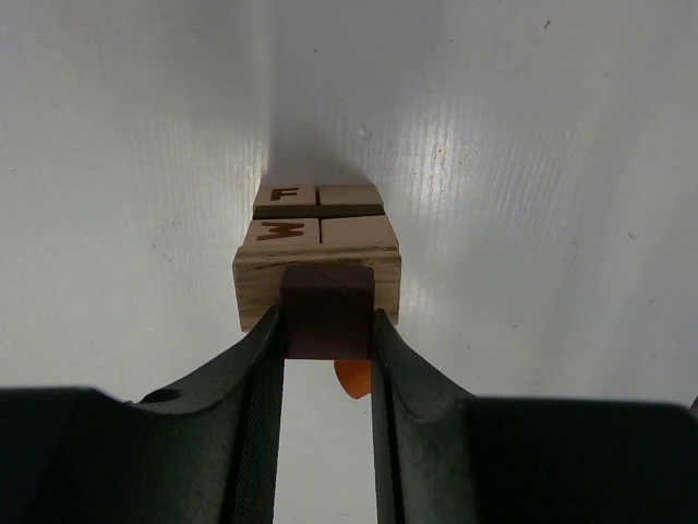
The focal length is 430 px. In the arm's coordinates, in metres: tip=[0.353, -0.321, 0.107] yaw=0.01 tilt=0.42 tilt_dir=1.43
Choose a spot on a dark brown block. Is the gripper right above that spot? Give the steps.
Dark brown block: pixel (325, 299)
Spot straight below the gripper: (330, 315)
Offset right in the picture ≈ -0.002 m
Offset up in the picture ≈ 0.014 m
Picture right, in the arm's axes = (cos(yaw), sin(yaw)) = (cos(0.01), sin(0.01)) = (1.000, 0.010)
Picture up, in the arm's axes = (-sin(yaw), cos(yaw)) = (-0.010, 1.000)
Move = offset right × picture right + offset up × picture up = -0.002 × (1.000, 0.010) + 0.014 × (-0.010, 1.000) = (-0.002, 0.014) m
Target = tip + move = (0.353, -0.321) + (-0.002, 0.014) = (0.351, -0.307) m
Length of the move = √((-0.002)² + 0.014²) = 0.014 m
Lined up (within 0.02 m)? 0.014 < 0.02, so yes
